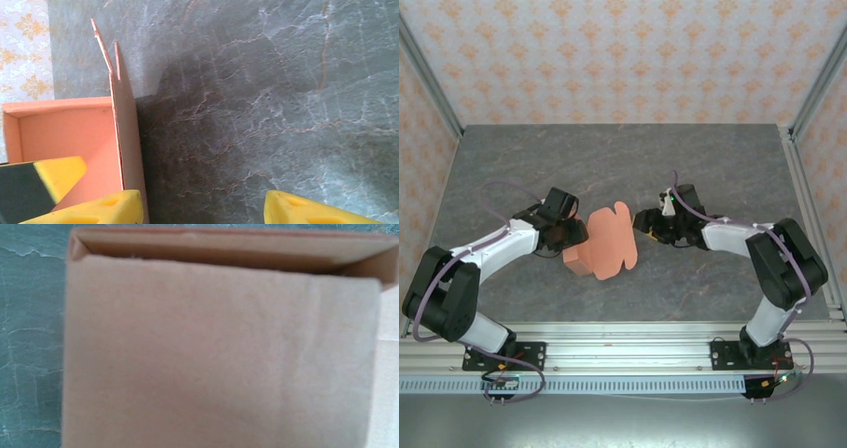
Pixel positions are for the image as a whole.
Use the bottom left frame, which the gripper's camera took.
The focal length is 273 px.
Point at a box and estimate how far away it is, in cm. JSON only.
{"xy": [218, 393], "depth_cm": 4.8}
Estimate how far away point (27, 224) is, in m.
0.11
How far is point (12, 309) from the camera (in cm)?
11.4
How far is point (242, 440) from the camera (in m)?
0.05
